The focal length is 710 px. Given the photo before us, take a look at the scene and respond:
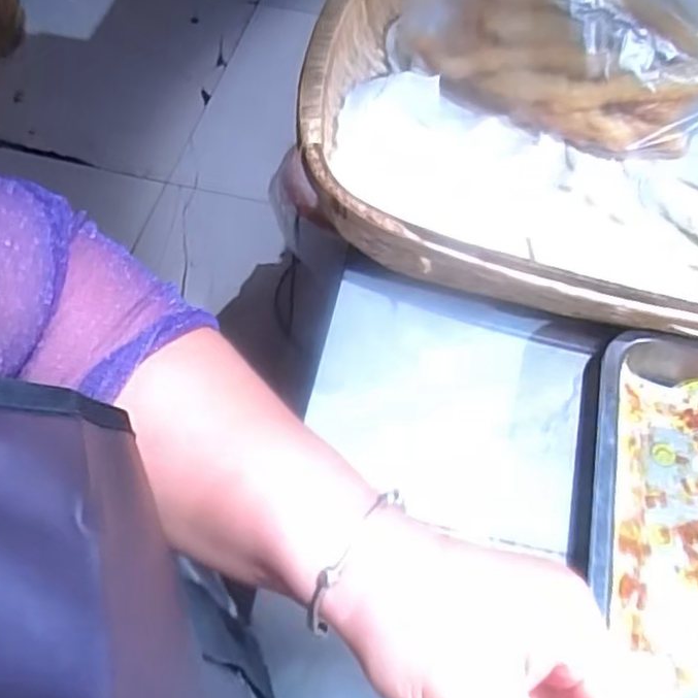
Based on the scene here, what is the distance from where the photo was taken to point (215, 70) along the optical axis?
2.141 metres

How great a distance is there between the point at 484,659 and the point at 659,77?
0.608 metres

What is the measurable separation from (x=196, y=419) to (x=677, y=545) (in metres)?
0.413

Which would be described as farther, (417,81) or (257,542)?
(417,81)

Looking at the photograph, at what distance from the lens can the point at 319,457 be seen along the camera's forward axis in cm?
30.1

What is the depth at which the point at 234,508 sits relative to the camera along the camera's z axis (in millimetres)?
286

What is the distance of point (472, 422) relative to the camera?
61.4cm

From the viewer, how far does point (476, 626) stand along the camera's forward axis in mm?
255

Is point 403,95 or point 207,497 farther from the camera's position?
point 403,95

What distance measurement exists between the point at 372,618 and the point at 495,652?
44 millimetres

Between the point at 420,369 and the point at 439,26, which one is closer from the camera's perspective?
the point at 420,369

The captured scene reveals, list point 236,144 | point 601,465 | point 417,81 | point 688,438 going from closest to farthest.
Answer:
point 601,465
point 688,438
point 417,81
point 236,144

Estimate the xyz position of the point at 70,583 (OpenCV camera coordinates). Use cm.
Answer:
(-6.8, 5.7, 18.0)

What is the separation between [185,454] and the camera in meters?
0.295

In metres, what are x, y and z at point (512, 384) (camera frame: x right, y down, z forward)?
(0.142, 0.030, 0.614)

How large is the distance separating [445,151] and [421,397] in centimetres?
31.2

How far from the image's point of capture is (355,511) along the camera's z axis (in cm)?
28.4

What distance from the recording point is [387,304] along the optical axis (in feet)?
2.164

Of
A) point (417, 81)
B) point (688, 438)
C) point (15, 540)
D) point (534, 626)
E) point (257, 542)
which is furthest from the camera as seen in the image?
point (417, 81)

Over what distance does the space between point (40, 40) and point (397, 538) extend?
7.543 ft

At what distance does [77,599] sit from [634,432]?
20.00 inches

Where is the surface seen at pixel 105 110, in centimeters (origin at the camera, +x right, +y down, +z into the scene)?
(-73.3, -72.2, 215.3)

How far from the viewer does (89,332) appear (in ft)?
1.014
